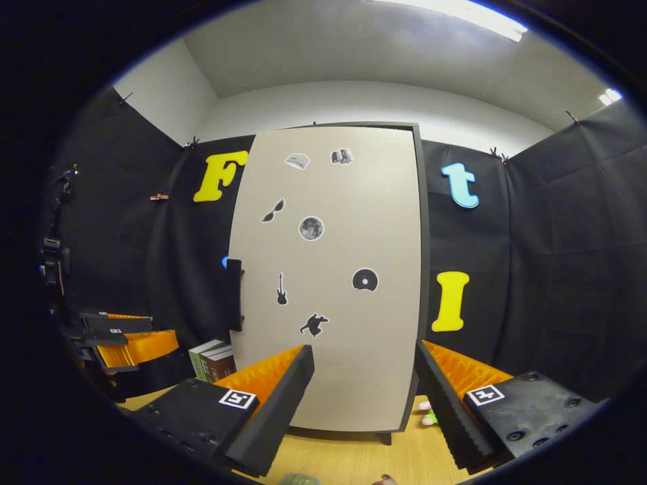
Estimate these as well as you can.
Q1. What's the straight distance from the black vertical handle seen at (x=234, y=294) over to the spot at (x=430, y=131)?
A1. 126.2 centimetres

Q2. Which one is closer up, the spot at (x=319, y=216) or the spot at (x=373, y=90)?
A2. The spot at (x=319, y=216)

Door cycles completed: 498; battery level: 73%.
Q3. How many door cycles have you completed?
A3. I have completed 498 door cycles.

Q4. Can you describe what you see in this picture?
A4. A pale cabinet door decorated with stickers stands in front of black curtains with colourful letters on them, with black and orange gripper fingers in the foreground.

Q5. The spot at (x=452, y=220) further away than the black vertical handle seen at (x=234, y=294)?
A5. Yes

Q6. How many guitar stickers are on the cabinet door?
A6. Just one.

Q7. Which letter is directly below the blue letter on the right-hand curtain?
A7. The yellow letter I.

